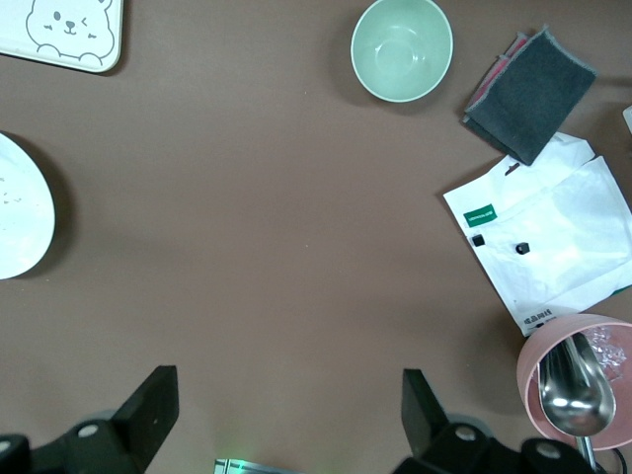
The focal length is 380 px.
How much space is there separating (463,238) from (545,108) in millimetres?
199

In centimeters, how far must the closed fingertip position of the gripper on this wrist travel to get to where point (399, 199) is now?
41.6

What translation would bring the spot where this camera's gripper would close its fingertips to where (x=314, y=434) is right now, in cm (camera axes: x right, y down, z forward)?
(0.4, 27.3, 48.3)

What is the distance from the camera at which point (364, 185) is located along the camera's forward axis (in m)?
0.540

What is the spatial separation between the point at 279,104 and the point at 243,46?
8.6cm

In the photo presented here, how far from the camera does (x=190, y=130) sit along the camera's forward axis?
1.738 feet

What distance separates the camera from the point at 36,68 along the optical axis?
51.7 centimetres

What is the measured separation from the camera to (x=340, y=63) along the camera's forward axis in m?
0.502

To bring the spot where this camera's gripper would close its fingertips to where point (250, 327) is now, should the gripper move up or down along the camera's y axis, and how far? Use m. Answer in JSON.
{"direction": "down", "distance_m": 0.080}

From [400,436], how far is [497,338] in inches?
9.22

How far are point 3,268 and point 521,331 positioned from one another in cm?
78.2

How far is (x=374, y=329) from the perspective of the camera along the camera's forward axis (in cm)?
59.5

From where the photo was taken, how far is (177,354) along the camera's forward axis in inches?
24.33

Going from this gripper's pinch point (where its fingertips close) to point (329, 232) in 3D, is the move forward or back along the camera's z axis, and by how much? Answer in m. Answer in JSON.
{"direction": "forward", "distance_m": 0.395}

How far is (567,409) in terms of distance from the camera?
0.530 m

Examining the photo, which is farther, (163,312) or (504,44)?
(163,312)

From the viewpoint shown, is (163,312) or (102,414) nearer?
(163,312)

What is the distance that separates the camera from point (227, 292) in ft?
1.930

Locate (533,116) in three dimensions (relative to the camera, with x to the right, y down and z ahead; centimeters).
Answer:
(28.0, -16.0, 49.3)

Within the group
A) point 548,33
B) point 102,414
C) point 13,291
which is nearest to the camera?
point 548,33

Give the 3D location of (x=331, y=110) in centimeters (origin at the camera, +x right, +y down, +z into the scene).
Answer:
(1.7, -17.4, 51.7)

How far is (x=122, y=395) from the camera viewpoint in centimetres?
64.1

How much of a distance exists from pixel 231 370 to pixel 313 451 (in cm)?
20.6

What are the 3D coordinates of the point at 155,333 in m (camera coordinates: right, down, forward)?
(-0.261, 0.152, 0.610)

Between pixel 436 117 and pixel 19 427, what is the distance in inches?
33.67

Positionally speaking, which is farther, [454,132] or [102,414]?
[102,414]

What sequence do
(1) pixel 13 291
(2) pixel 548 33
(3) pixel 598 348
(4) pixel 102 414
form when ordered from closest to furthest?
1. (2) pixel 548 33
2. (3) pixel 598 348
3. (1) pixel 13 291
4. (4) pixel 102 414
